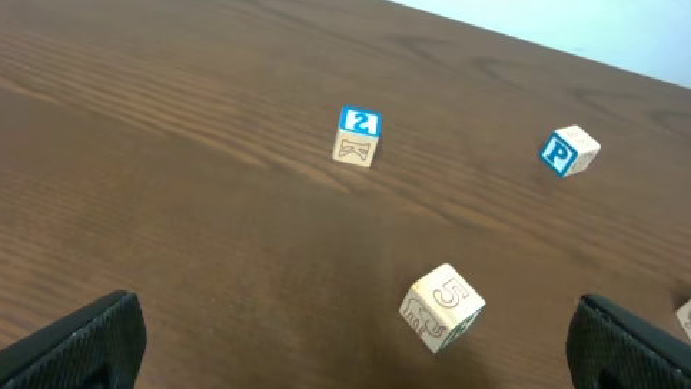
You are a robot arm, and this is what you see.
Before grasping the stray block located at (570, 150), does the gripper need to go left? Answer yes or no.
No.
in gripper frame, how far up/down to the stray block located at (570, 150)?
Down 9.1 cm.
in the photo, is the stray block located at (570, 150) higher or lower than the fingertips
Higher.
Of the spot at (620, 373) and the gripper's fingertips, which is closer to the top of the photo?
The gripper's fingertips.
